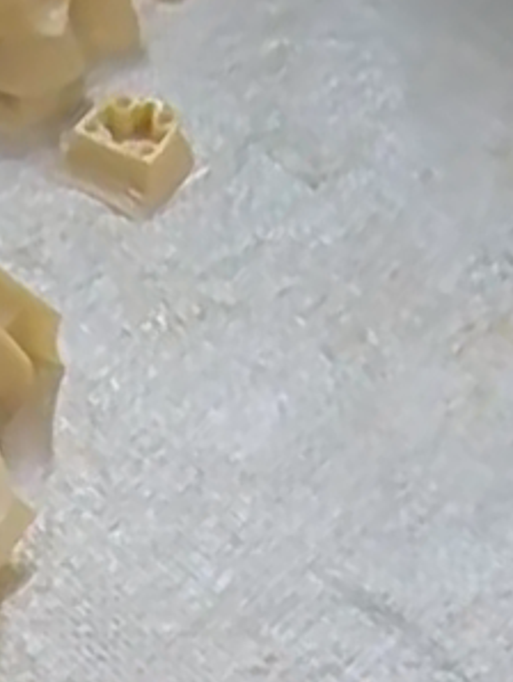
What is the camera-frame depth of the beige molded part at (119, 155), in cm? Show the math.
Edges: (89, 108), (173, 193)
Real size across the line of sight: about 3.9 cm
Apparent size = sqrt((173 - 89)^2 + (193 - 108)^2) = 120 px
Focal length: about 1380 px
Depth = focal length * real size / apparent size = 1380 * 3.9 / 120 = 44.9 cm
